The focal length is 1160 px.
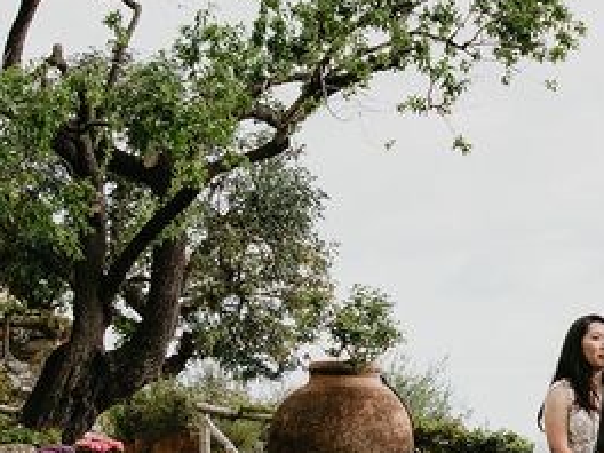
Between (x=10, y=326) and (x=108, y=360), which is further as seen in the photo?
(x=10, y=326)

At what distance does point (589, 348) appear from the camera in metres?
5.82

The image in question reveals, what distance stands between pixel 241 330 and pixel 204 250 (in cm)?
163

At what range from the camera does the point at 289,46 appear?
43.7ft

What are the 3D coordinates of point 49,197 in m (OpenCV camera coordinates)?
(-2.64, -0.29, 12.63)

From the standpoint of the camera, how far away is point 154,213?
12.9m

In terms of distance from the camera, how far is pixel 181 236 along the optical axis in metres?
13.7

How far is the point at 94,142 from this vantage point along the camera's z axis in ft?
42.6

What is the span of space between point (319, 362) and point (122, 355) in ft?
11.2

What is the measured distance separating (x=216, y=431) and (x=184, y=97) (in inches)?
192

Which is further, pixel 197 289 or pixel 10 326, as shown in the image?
pixel 197 289

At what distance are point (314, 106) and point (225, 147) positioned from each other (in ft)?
3.91

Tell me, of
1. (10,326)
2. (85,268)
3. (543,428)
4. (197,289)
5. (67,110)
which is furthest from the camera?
(197,289)

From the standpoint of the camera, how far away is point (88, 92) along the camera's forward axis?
12.0 m

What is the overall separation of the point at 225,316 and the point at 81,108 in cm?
968

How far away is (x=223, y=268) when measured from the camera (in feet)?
70.8

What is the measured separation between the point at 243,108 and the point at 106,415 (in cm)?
609

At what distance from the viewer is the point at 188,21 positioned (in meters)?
13.4

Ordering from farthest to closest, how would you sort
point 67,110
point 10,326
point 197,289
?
point 197,289 > point 10,326 > point 67,110

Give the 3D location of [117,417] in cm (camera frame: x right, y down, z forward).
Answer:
(-254, 267, 1649)

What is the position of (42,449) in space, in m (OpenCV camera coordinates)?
(-2.36, 2.04, 10.89)

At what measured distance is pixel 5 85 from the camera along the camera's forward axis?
11.2m
